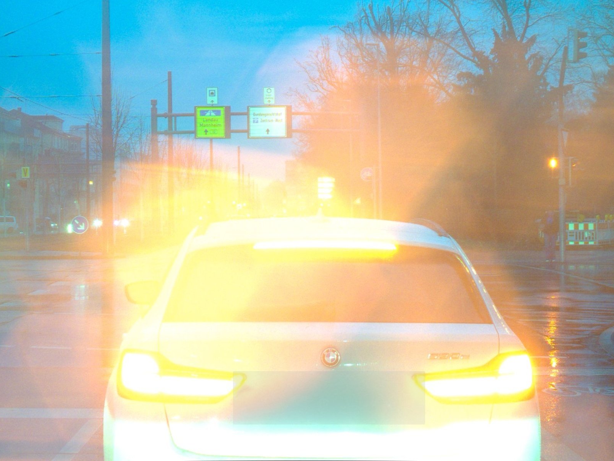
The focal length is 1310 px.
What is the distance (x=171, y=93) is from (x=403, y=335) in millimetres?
64879

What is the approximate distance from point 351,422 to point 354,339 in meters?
0.30

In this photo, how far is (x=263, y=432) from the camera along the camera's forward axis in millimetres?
4850

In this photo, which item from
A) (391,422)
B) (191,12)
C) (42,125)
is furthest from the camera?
(191,12)

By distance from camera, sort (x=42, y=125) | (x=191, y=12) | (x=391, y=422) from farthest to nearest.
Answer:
1. (x=191, y=12)
2. (x=42, y=125)
3. (x=391, y=422)

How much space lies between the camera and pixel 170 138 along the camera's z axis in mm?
69121

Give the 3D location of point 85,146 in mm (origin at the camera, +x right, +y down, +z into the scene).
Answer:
(-7540, -2817, 44563)

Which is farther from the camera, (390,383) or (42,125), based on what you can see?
(42,125)

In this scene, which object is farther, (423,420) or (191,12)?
(191,12)

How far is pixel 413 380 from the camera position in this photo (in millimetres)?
4863

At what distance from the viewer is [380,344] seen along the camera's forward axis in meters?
4.89

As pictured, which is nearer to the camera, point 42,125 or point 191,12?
point 42,125

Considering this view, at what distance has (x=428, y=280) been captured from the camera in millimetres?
4935

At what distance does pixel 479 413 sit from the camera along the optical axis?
16.1 ft

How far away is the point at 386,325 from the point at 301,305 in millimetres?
329

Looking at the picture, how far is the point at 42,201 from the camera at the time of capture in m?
48.8

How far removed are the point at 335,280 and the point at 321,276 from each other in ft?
0.19

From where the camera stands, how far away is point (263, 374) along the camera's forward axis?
4854 millimetres

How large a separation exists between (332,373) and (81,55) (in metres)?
41.0

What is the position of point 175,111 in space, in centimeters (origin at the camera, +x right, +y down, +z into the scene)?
(-690, -617, 6896)

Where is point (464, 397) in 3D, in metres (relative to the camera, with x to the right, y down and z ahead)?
(0.58, 0.61, 4.90)

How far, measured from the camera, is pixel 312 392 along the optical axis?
16.0 ft

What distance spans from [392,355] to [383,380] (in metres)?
0.10
